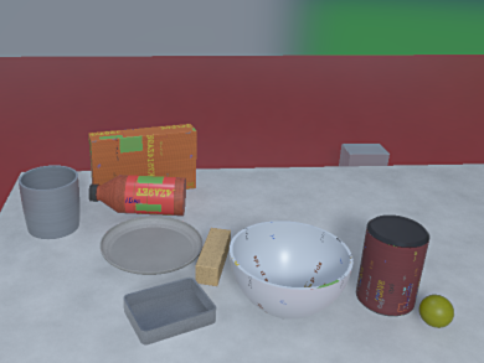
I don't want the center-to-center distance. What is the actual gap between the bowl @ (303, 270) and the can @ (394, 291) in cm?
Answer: about 2.1 cm
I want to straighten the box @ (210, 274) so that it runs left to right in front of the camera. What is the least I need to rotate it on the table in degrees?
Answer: about 81°
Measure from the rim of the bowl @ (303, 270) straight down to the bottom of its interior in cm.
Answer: about 7.6 cm
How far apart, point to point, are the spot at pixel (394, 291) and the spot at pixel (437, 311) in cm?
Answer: about 5.2 cm
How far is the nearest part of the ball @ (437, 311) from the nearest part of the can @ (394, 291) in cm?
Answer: about 0.8 cm
